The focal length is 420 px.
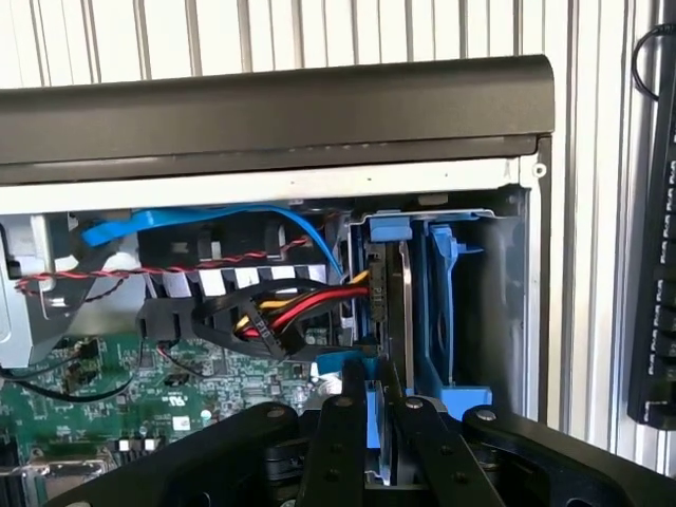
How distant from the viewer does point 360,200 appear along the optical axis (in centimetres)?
17.4

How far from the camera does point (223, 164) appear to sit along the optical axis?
153 mm

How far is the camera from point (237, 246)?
224mm

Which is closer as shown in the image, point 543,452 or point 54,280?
point 543,452

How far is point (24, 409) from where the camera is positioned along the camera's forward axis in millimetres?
335

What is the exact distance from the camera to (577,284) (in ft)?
1.08

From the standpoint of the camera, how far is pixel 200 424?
1.085 feet

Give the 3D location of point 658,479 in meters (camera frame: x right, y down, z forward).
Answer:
(0.059, 0.041, 0.076)

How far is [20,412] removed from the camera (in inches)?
13.20

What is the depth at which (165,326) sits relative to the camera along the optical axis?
0.24 meters

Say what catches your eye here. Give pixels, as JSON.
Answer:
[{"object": "disk", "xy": [373, 417]}, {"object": "blue cable", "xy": [161, 219]}]

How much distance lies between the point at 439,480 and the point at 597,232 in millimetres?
315

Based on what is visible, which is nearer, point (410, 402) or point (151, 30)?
point (410, 402)

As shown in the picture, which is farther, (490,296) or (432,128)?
(490,296)

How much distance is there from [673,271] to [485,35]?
8.56 inches

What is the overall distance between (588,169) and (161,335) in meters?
0.33

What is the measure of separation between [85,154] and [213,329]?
112 millimetres

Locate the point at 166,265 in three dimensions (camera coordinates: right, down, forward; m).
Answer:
(-0.095, 0.004, 0.229)
